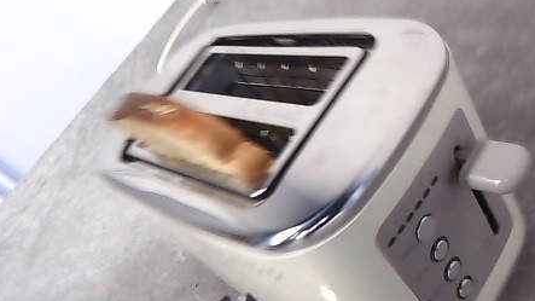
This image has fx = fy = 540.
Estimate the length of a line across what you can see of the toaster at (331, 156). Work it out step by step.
Actual span ~ 28.6 cm
Edge pixels: (179, 49), (506, 280)
Apparent span = sqrt((506 - 179)**2 + (280 - 49)**2) = 400 px
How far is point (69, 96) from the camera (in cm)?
136.5
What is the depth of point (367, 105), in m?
0.263
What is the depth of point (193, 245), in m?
0.370
